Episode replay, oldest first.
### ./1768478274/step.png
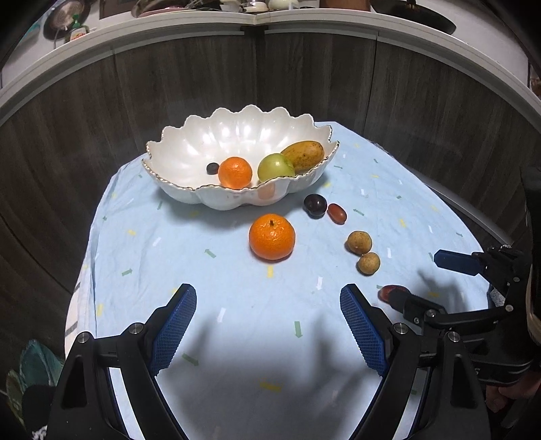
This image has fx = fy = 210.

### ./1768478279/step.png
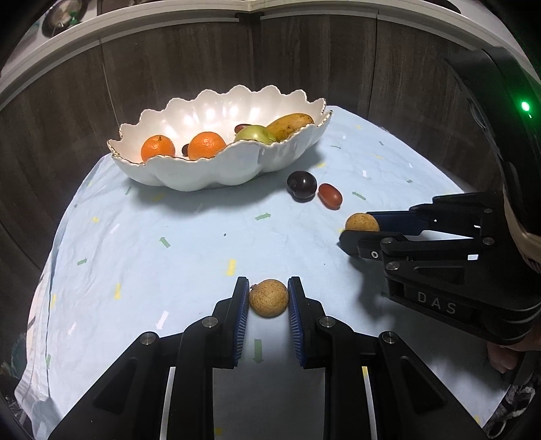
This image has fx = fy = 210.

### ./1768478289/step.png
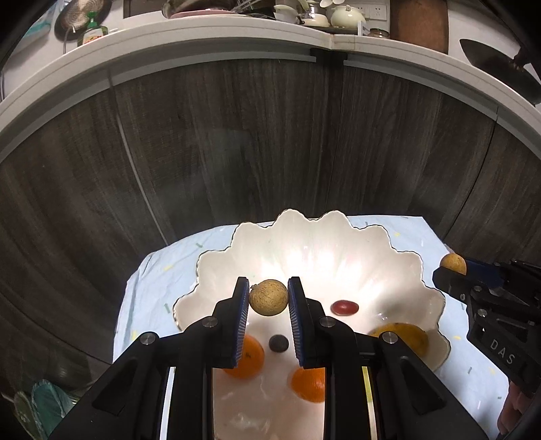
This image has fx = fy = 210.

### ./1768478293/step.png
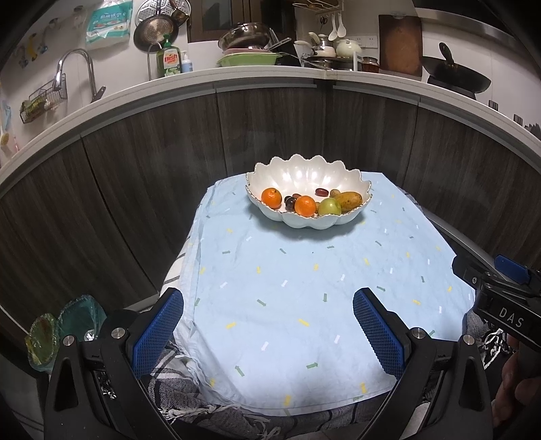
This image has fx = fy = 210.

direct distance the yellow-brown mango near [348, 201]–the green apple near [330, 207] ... 4.9 centimeters
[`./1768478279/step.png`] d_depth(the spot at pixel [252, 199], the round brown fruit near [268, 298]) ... 8.9 centimeters
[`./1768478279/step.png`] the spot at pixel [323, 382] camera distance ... 8.9 centimeters
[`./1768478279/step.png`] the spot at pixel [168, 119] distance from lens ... 28.0 centimeters
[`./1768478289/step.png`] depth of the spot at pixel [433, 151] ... 28.1 centimeters
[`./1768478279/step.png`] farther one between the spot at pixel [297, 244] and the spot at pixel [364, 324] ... the spot at pixel [297, 244]
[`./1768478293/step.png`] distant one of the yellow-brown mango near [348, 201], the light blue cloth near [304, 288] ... the yellow-brown mango
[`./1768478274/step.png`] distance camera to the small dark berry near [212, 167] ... 29.4 centimeters
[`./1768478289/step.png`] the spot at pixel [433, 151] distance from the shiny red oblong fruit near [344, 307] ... 33.7 centimeters
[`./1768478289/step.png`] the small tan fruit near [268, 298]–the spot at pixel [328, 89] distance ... 48.9 centimeters
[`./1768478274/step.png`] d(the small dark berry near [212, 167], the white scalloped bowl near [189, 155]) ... 6.7 centimeters
